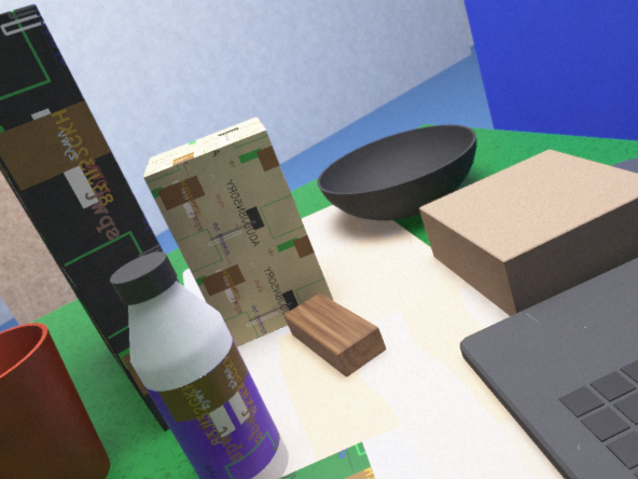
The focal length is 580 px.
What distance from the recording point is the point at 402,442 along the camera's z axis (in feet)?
1.087

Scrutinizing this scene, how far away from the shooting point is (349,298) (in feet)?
1.640

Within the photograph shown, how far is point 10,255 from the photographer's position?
1596 millimetres

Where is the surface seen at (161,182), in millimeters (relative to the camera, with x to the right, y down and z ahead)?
(-116, -42, 435)

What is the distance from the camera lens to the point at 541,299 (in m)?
0.385

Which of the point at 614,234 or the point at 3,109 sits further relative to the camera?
the point at 614,234

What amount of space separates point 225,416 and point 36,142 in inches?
7.63

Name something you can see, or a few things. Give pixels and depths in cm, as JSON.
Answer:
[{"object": "box", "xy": [548, 227], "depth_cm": 38.6}, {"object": "bottle", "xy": [198, 381], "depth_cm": 30.2}, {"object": "cup", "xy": [17, 418], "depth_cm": 34.9}]

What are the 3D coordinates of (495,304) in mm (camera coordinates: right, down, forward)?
(129, 48, 416)

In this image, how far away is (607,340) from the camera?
0.326 m

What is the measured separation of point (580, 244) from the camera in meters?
0.379

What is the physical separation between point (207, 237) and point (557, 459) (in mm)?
293

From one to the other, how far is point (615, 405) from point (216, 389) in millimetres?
204

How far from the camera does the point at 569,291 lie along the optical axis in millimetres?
379

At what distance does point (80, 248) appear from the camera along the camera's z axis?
0.372 metres

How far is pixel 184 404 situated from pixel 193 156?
0.196 meters
